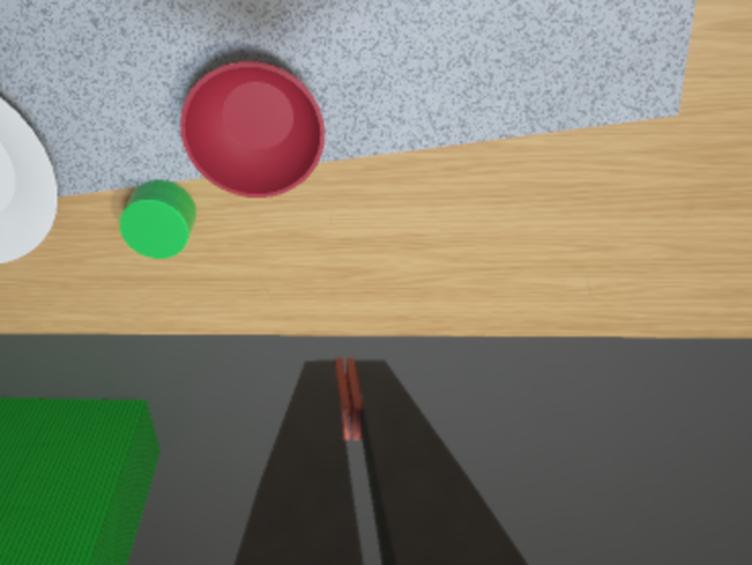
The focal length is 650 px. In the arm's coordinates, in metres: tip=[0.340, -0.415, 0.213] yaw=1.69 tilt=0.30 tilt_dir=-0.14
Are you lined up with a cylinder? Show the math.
Cylinder: at (157, 219)
Where the gripper would land: (349, 13)
Gap right in the image ≈ -0.128 m
Gap up in the image ≈ -0.131 m
Image right, in the arm's axes = (cos(yaw), sin(yaw)) = (cos(1.69), sin(1.69)) = (-0.119, 0.993)
Image up, in the arm's axes = (-sin(yaw), cos(yaw)) = (-0.993, -0.119)
Move = gap right × image right + gap up × image up = -0.128 × (-0.119, 0.993) + (-0.131) × (-0.993, -0.119) = (0.145, -0.112) m
Goal = tip + move = (0.340, -0.415) + (0.145, -0.112) = (0.485, -0.527) m
Distance to move = √(0.145² + (-0.112)²) = 0.183 m
Lined up (within 0.02 m)? 0.183 ≥ 0.02, so no
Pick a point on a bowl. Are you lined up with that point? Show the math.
Bowl: at (253, 129)
Where the gripper would land: (349, 13)
Gap right in the image ≈ -0.062 m
Gap up in the image ≈ -0.075 m
Image right, in the arm's axes = (cos(yaw), sin(yaw)) = (cos(1.69), sin(1.69)) = (-0.119, 0.993)
Image up, in the arm's axes = (-sin(yaw), cos(yaw)) = (-0.993, -0.119)
Move = gap right × image right + gap up × image up = -0.062 × (-0.119, 0.993) + (-0.075) × (-0.993, -0.119) = (0.082, -0.053) m
Goal = tip + move = (0.340, -0.415) + (0.082, -0.053) = (0.422, -0.468) m
Distance to move = √(0.082² + (-0.053)²) = 0.098 m
Lined up (within 0.02 m)? 0.098 ≥ 0.02, so no
